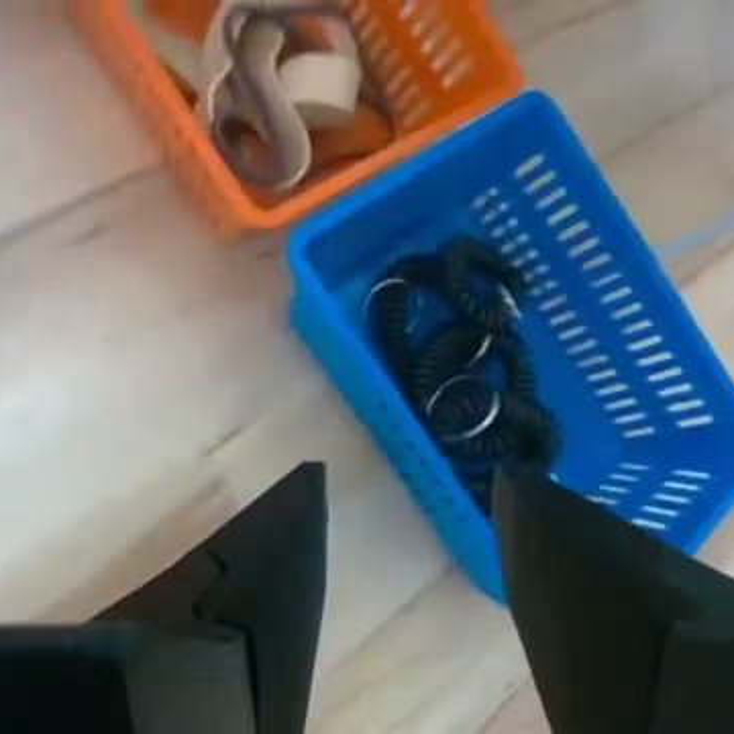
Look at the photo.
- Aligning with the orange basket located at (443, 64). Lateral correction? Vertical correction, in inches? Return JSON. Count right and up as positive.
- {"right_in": 0.7, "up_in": 3.1}
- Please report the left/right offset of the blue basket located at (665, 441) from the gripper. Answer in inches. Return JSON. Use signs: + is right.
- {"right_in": 4.3}
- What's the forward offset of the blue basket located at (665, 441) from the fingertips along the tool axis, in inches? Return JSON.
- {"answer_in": 5.3}
